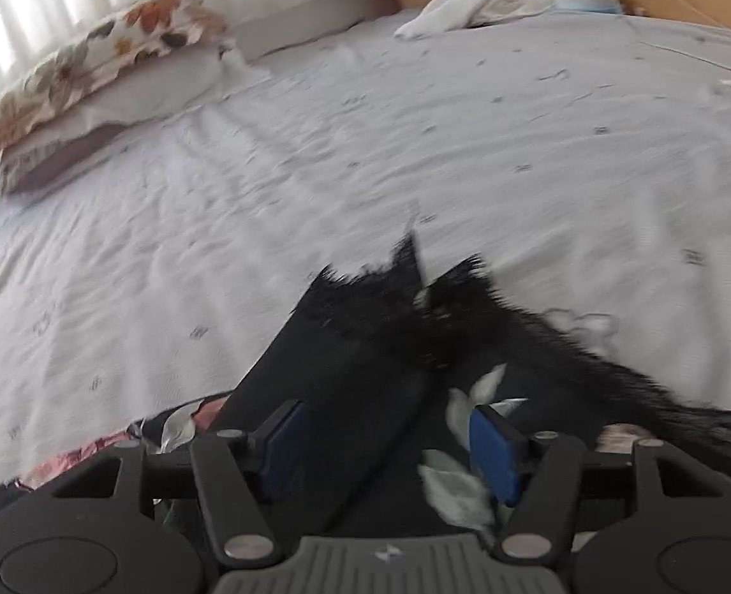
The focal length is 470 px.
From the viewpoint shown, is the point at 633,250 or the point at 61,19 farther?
the point at 61,19

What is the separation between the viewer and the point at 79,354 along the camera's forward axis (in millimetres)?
316

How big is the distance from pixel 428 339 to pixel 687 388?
109 mm

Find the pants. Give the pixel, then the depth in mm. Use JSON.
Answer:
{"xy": [460, 362], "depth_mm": 192}

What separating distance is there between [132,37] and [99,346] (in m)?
0.93

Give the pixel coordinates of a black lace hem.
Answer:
(524,330)

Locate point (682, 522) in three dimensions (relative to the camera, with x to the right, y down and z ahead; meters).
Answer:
(0.046, 0.033, 0.052)

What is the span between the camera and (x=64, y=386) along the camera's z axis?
0.29 m

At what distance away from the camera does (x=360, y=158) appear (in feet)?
1.40

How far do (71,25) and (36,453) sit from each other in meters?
1.49

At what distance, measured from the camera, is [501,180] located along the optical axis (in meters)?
0.31

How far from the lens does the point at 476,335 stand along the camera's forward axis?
197mm

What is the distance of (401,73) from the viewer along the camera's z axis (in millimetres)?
642

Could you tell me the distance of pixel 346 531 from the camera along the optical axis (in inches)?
5.54

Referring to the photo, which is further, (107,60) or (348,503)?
(107,60)

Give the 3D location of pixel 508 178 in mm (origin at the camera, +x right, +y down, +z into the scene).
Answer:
(98, -82, 312)

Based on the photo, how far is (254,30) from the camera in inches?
54.50

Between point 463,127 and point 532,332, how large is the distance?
280 millimetres

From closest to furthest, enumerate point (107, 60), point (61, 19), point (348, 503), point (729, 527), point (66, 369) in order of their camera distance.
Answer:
1. point (729, 527)
2. point (348, 503)
3. point (66, 369)
4. point (107, 60)
5. point (61, 19)
